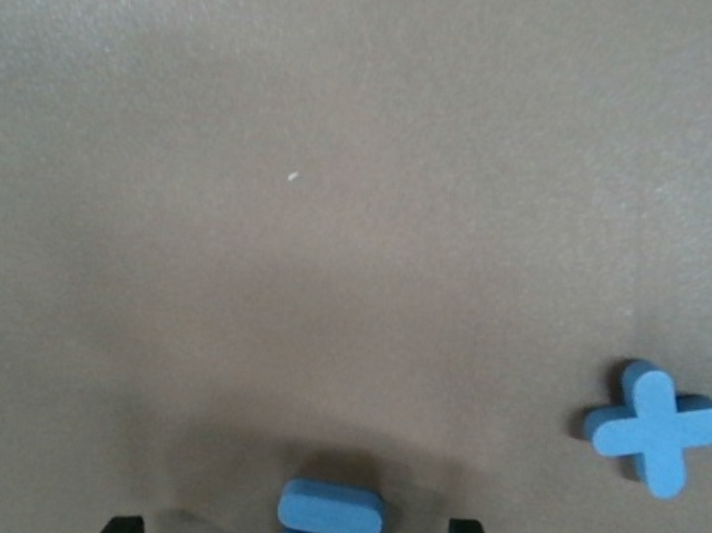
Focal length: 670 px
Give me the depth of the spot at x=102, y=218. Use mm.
I'd say 143 mm.
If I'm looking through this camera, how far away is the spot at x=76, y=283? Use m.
Roughly 0.145 m from the viewpoint.
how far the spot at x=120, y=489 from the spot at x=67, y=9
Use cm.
Approximately 10.6 cm.
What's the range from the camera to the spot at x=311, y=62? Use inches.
The spot at x=311, y=62 sits about 5.4 in away.
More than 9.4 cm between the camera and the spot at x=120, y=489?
Yes.
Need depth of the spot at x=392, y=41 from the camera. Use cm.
Roughly 13.7 cm.
